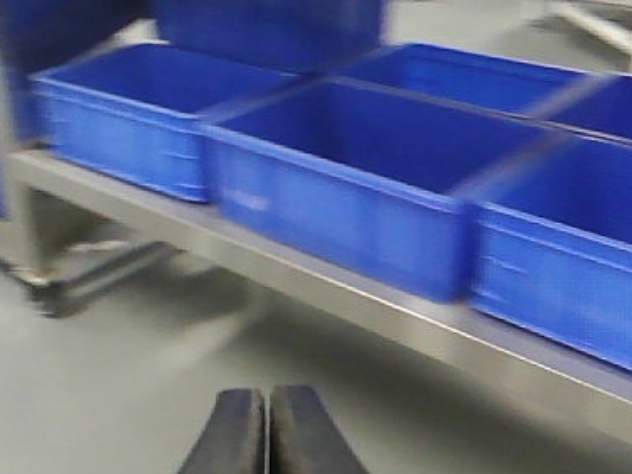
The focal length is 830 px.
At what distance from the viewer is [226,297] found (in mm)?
1916

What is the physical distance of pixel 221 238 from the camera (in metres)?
1.324

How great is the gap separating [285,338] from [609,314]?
861 millimetres

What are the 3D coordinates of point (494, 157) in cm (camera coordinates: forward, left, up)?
(137.8, -28.7, 12.8)

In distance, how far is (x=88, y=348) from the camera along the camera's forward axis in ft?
5.681

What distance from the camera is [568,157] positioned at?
125.1cm

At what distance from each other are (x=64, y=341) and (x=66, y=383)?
0.150 meters

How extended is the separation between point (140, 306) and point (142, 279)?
12.1cm

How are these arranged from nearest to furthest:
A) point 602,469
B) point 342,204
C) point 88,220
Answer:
point 342,204 < point 602,469 < point 88,220

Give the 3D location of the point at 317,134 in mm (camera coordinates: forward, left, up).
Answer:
(1556, -2, 191)

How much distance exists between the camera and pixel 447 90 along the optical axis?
1.713m

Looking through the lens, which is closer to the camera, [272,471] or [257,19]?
[272,471]

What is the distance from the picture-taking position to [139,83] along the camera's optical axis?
70.82 inches

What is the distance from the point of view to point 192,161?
140.7 centimetres

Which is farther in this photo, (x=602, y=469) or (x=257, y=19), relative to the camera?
(x=257, y=19)

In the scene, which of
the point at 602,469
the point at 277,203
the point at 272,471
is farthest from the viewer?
the point at 602,469

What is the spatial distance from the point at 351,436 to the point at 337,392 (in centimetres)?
12.5

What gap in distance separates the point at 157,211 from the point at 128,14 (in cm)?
66.0

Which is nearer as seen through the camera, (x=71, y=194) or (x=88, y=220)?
(x=71, y=194)

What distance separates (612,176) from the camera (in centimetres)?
127.4

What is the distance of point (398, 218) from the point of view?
114.4 centimetres

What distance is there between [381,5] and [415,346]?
33.93 inches

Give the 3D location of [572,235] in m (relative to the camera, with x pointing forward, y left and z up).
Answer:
(1.009, -0.299, 0.002)
